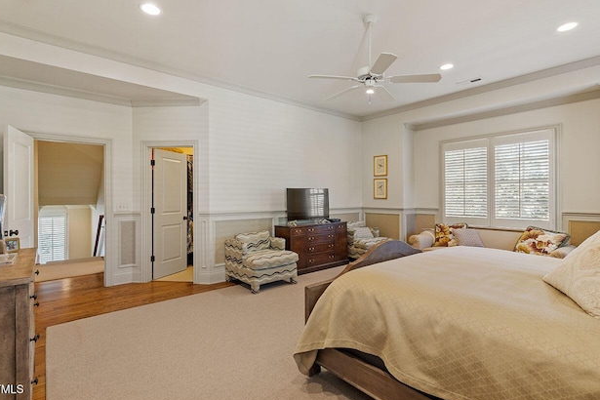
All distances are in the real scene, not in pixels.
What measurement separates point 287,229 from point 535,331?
3888 mm

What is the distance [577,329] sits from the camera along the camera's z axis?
1208mm

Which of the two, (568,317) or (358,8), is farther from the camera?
(358,8)

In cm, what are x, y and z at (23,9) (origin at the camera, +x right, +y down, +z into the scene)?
(-255, -176, 283)

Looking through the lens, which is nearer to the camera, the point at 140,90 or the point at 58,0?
the point at 58,0

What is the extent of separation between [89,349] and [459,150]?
6030mm

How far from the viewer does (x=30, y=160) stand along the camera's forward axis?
3943mm

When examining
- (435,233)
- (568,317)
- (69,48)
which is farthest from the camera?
(435,233)

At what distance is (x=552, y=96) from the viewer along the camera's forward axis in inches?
170

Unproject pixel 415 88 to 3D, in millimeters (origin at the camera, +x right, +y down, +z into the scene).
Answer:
(1861, -1807, 4890)

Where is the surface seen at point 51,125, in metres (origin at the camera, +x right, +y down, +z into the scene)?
(-3.29, -0.99, 4.05)

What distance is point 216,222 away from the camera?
470cm

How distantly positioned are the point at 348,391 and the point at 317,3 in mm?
3146

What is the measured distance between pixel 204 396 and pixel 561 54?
5235 millimetres

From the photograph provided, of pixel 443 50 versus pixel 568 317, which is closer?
pixel 568 317

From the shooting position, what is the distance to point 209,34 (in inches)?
130

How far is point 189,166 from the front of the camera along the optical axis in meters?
6.23

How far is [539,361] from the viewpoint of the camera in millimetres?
1133

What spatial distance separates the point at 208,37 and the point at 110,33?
100 cm

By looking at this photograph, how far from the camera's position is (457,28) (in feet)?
10.4

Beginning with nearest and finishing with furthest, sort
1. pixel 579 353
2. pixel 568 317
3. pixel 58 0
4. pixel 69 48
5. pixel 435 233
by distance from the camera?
1. pixel 579 353
2. pixel 568 317
3. pixel 58 0
4. pixel 69 48
5. pixel 435 233

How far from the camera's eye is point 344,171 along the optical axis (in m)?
6.51

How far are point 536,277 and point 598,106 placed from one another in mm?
3812
